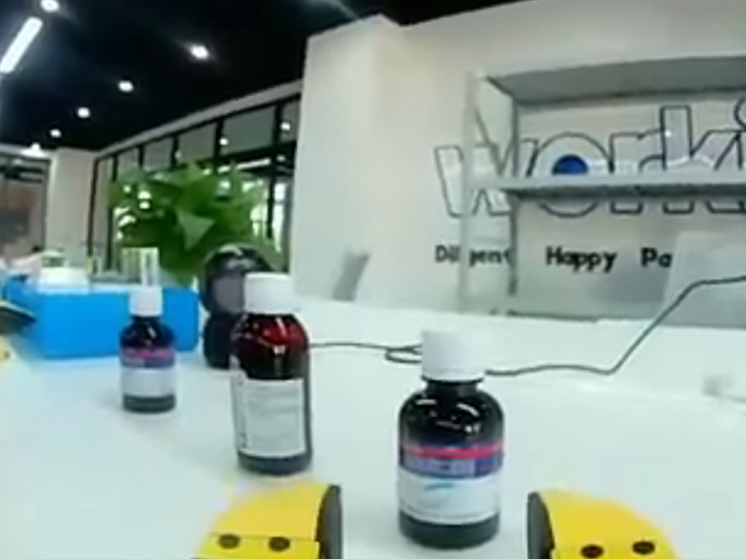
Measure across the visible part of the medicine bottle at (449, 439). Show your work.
True size ≈ 4.5 cm
Edges: (397, 438), (503, 442)
Size in the image = √((503 - 397)² + (442 - 438)²) = 106 px
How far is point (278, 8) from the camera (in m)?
3.563
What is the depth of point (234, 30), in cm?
383.3
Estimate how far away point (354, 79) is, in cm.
330.8
